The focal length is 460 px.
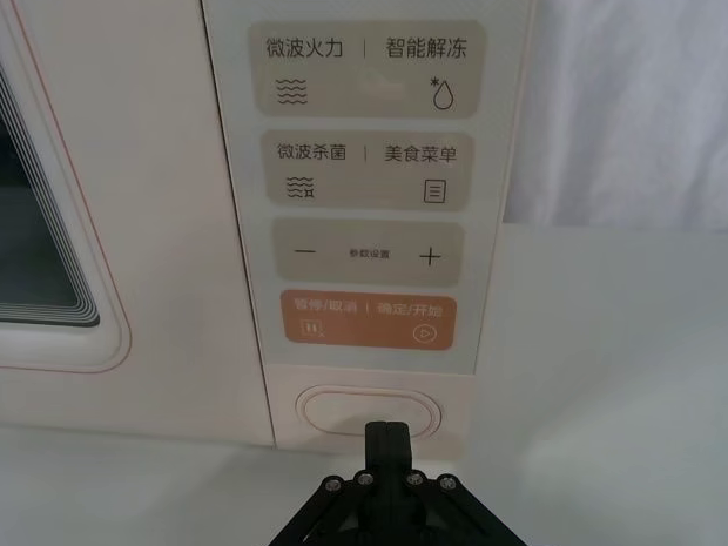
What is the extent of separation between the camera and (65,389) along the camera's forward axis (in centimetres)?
19.8

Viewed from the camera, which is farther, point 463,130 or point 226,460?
point 226,460

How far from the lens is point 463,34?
110 millimetres

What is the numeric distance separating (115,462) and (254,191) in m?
0.16

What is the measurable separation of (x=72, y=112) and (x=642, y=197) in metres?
0.51

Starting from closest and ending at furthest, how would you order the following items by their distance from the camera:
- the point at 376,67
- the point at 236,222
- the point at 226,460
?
the point at 376,67 → the point at 236,222 → the point at 226,460

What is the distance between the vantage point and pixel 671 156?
45.0 centimetres

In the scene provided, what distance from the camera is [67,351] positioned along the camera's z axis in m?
0.18

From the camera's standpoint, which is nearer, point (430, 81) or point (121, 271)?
point (430, 81)

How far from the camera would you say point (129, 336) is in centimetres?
17.7

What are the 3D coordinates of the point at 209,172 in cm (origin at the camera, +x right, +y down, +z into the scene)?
(-4.5, -3.0, 13.6)

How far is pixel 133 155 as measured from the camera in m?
0.14

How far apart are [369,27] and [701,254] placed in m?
0.38

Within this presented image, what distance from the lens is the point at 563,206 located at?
0.49 metres

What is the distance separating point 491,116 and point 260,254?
0.08 metres

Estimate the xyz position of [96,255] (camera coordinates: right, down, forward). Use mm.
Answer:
(-93, -6, 159)

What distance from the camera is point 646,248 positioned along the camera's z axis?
0.38 metres

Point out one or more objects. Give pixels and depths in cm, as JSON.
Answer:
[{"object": "orange button", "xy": [366, 319], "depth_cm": 15.8}]
